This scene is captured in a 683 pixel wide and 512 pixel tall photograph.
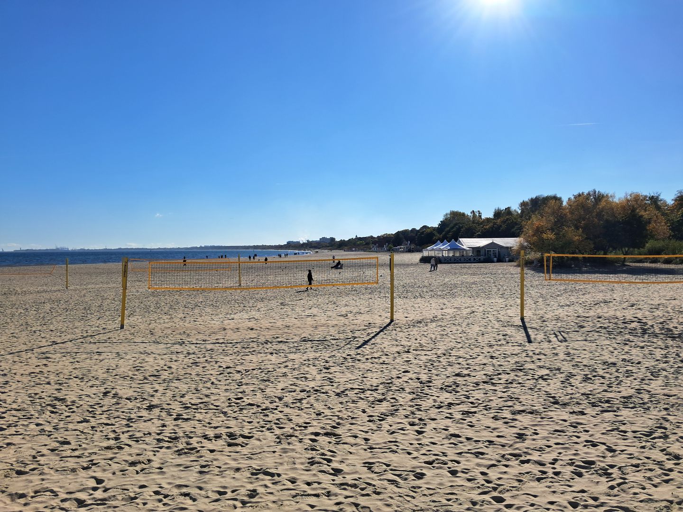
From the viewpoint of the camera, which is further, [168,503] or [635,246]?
[635,246]

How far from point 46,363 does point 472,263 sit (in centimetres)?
3688

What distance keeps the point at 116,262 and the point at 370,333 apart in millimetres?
63067

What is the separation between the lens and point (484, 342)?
7.74 metres

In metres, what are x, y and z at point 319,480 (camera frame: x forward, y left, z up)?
(3.31, 0.17, -1.76)

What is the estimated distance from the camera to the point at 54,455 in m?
3.72

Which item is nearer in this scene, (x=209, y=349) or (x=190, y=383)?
(x=190, y=383)

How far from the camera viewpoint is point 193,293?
17188 millimetres

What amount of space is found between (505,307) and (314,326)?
541 cm

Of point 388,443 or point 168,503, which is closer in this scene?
point 168,503

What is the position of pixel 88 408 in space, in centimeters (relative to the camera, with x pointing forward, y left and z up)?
(482, 289, -175)

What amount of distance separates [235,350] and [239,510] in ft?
16.1

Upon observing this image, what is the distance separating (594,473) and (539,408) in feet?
4.43

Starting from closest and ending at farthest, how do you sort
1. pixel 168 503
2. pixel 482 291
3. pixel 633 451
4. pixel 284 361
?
pixel 168 503 < pixel 633 451 < pixel 284 361 < pixel 482 291

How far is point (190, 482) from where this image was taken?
10.8 ft

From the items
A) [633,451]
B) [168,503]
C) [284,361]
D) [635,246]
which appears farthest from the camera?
[635,246]

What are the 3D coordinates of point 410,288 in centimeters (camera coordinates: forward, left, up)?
(1725, -282, -135)

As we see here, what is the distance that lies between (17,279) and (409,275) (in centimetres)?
2573

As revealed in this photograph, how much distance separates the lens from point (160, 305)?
13.6 metres

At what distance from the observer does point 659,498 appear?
2.98m

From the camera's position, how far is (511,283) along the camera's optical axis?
18.2 metres

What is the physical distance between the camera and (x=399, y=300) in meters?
13.6

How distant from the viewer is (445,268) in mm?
32125
